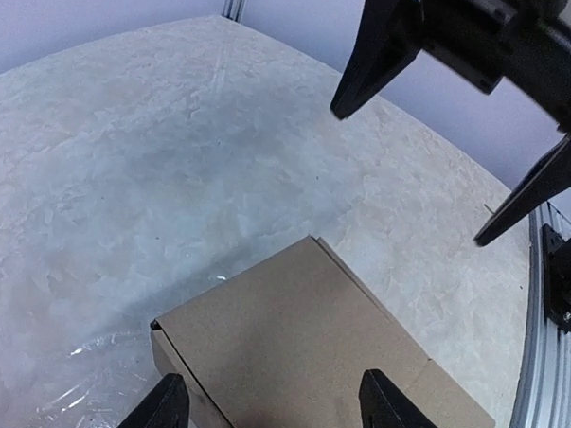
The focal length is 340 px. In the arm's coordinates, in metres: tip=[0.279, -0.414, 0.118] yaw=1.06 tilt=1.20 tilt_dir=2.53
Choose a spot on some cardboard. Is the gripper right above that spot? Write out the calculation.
Cardboard: at (273, 349)
Going straight down, the gripper lands at: (248, 409)
Offset right in the image ≈ 0.012 m
Offset up in the image ≈ 0.028 m
Image right, in the arm's axes = (cos(yaw), sin(yaw)) = (cos(1.06), sin(1.06)) = (0.489, 0.872)
Image up, in the arm's axes = (-sin(yaw), cos(yaw)) = (-0.872, 0.489)
Move = offset right × image right + offset up × image up = 0.012 × (0.489, 0.872) + 0.028 × (-0.872, 0.489) = (-0.019, 0.024) m
Target = tip + move = (0.279, -0.414) + (-0.019, 0.024) = (0.260, -0.390) m
Length of the move = √((-0.019)² + 0.024²) = 0.031 m
Lined up (within 0.02 m)? 0.031 ≥ 0.02, so no
